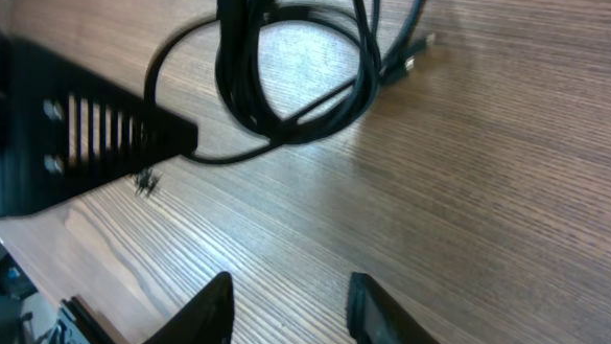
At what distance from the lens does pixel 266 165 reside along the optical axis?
0.320 m

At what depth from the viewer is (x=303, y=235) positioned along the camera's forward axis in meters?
0.300

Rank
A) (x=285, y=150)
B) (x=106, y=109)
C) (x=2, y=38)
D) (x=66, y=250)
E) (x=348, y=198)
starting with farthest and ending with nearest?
(x=66, y=250)
(x=285, y=150)
(x=348, y=198)
(x=106, y=109)
(x=2, y=38)

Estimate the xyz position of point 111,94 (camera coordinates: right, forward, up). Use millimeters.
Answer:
(-82, 138, 32)

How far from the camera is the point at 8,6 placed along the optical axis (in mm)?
611

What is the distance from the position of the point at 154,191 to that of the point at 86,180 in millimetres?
283

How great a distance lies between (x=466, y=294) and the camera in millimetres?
236

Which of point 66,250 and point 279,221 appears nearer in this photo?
point 279,221

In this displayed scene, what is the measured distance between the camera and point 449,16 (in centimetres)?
24.0

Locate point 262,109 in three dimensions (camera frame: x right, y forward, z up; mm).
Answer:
(-25, 200, 37)

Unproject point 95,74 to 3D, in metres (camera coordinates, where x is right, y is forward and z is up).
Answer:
(-0.085, 0.133, 0.039)

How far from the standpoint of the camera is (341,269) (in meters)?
0.282

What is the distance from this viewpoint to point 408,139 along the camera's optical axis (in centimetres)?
25.5

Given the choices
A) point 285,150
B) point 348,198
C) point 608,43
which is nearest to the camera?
point 608,43

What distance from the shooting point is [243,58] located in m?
0.180

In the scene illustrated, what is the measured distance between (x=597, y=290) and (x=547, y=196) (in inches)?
2.30

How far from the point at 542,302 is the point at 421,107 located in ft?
0.484

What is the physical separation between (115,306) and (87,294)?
7.2 centimetres

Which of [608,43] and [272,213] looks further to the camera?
[272,213]

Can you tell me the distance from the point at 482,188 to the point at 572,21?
114 millimetres

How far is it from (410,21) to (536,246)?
0.175 meters

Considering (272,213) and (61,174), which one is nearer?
(61,174)

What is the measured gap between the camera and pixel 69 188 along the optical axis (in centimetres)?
13.1
